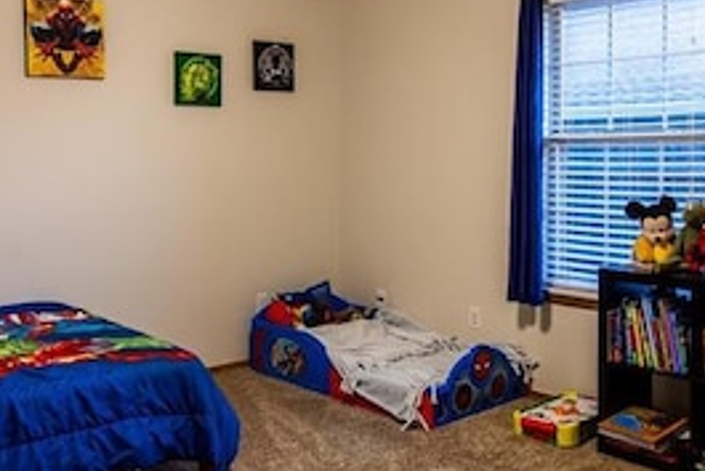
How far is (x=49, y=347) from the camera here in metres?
2.94

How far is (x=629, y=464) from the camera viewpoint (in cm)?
324

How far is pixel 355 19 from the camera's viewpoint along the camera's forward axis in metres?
4.88

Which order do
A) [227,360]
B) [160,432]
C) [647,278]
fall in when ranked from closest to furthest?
[160,432] < [647,278] < [227,360]

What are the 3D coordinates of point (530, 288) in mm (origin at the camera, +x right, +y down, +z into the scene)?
(866, 252, 4009)

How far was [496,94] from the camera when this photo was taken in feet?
13.7

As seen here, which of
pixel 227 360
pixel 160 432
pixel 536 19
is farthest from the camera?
pixel 227 360

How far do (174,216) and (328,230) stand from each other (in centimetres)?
108

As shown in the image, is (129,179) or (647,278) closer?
(647,278)

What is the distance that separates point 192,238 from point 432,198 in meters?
1.34

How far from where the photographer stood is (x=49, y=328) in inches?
127

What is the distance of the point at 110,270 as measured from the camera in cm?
414

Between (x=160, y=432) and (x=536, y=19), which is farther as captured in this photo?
(x=536, y=19)

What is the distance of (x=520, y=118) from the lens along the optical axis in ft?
13.0

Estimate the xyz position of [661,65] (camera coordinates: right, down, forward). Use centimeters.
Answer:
(137, -76, 362)

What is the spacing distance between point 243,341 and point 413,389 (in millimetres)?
1356

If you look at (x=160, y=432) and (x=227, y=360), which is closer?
(x=160, y=432)

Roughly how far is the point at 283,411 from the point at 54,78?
1.92m

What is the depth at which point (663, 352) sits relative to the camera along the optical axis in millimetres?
3293

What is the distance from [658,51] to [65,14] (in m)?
2.76

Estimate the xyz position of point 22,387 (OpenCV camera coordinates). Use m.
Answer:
(-1.00, 0.46, 2.49)

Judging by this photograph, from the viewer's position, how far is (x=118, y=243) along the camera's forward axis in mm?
4155

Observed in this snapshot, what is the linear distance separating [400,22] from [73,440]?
2999 millimetres
